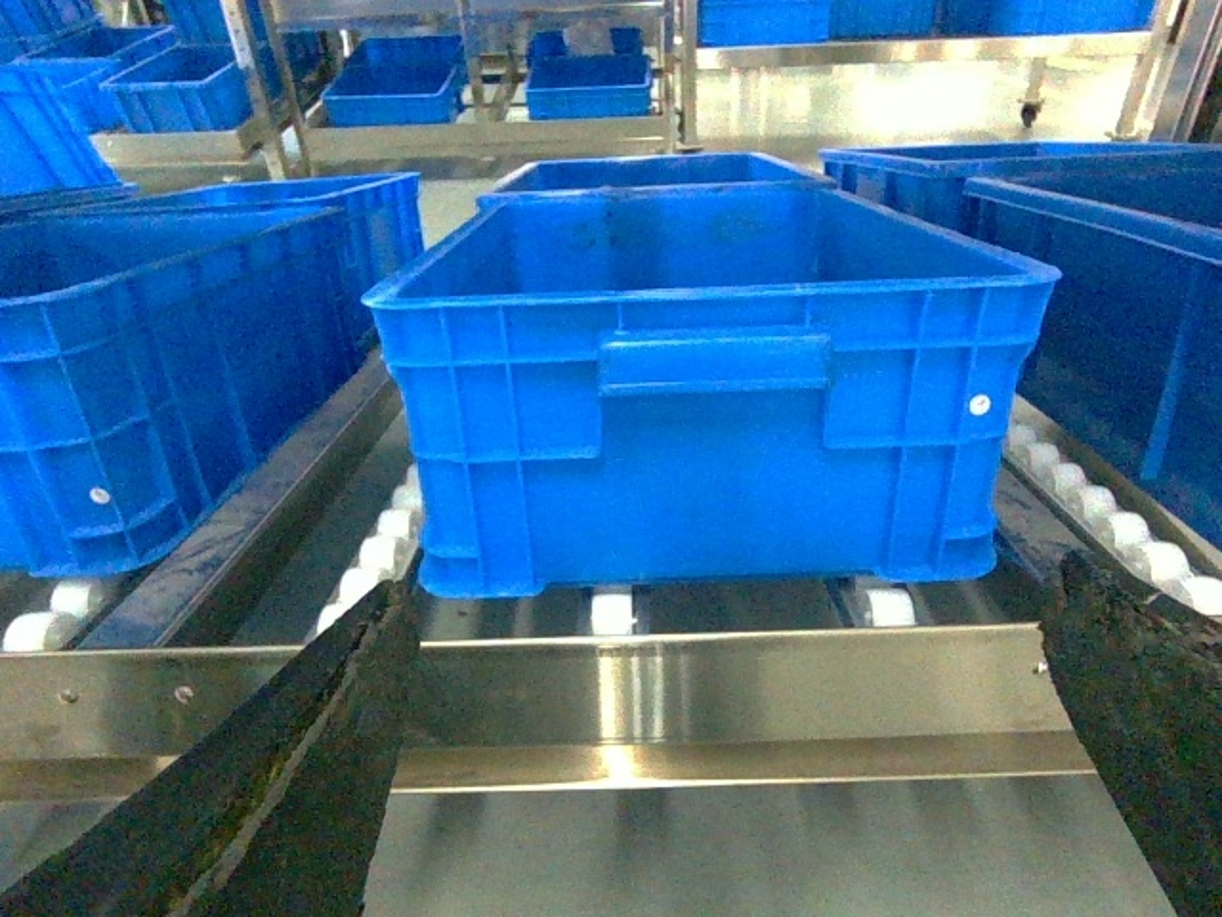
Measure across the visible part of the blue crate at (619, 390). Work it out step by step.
Physical size ≈ 29.3 cm
Endpoints: (405, 399), (1016, 375)
Size in pixels = √((1016 - 405)² + (399 - 375)²) = 611 px
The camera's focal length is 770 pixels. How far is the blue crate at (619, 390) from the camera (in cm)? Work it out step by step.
Depth = focal length · physical size / size in pixels = 770 · 29.3 / 611 = 36.9 cm
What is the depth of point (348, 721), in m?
0.080
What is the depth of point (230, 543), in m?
0.450
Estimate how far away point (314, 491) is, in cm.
53.9
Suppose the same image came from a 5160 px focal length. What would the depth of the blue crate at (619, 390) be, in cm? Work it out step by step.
Depth = focal length · physical size / size in pixels = 5160 · 29.3 / 611 = 247.4 cm
